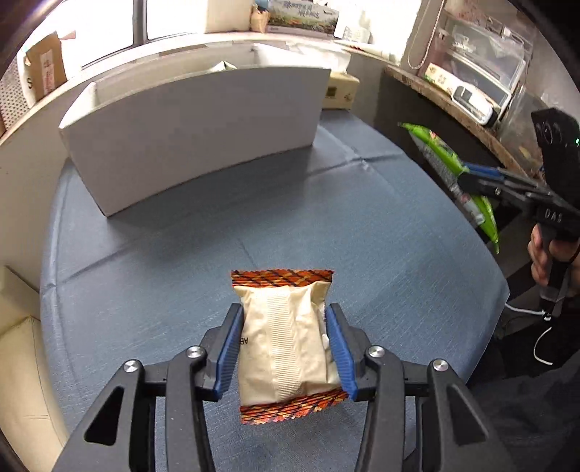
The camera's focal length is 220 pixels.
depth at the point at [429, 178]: 12.3 in.
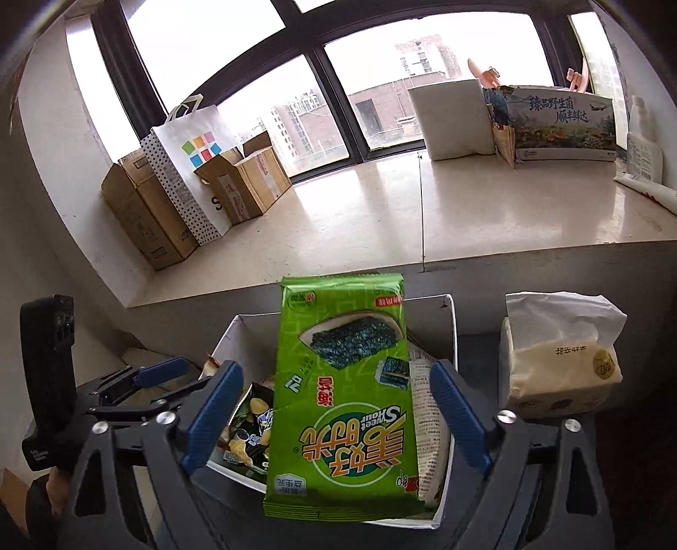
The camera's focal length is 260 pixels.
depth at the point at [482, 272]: 9.9 in.
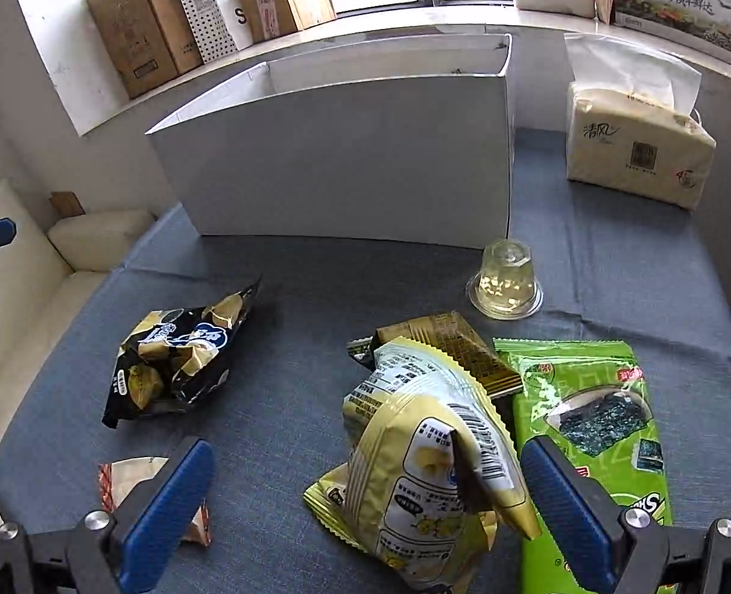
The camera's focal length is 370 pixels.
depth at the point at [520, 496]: 3.2 in.
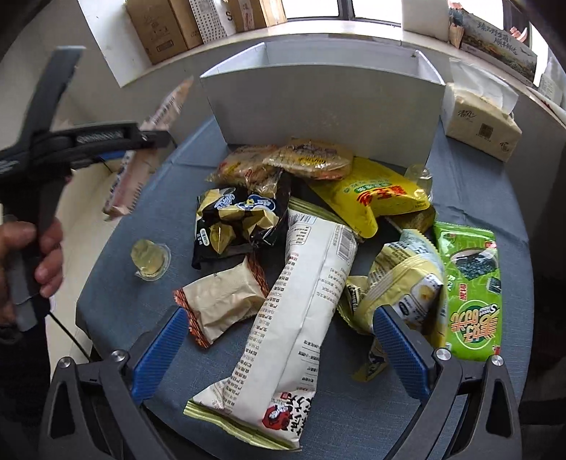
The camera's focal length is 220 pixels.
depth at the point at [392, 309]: 3.7 in.
